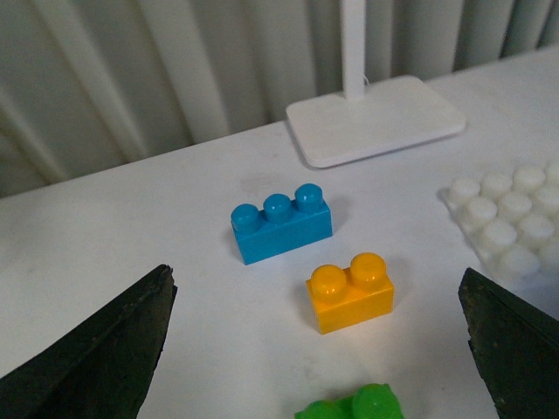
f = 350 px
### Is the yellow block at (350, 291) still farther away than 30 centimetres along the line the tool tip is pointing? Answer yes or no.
No.

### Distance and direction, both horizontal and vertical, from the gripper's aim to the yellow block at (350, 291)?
Right: 4.5 centimetres; down: 11.9 centimetres.

